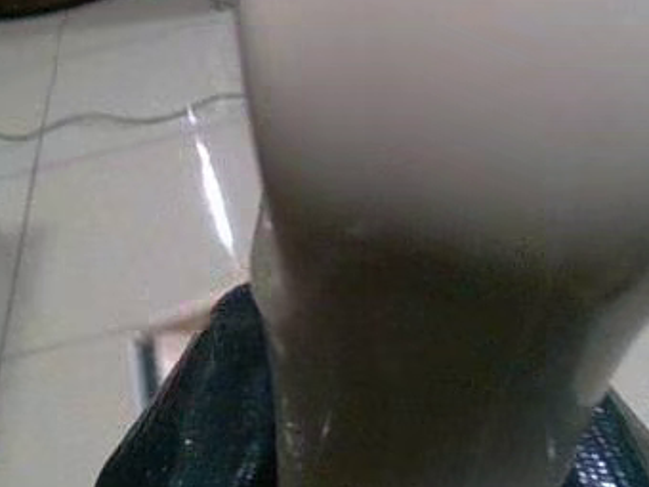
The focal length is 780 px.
| the spot at pixel (535,86) depth from viewpoint | 5.5 cm |
| range to the cream knob @ (491,86) | 5.5 cm |
| the spot at pixel (470,105) distance to camera | 5.5 cm |
| depth to the spot at pixel (369,27) | 5.6 cm |
| front-most of the spot at pixel (571,127), the spot at pixel (4,426) | the spot at pixel (571,127) |
| Euclidean the cream knob @ (491,86)–the spot at pixel (369,27) | 1.0 cm |
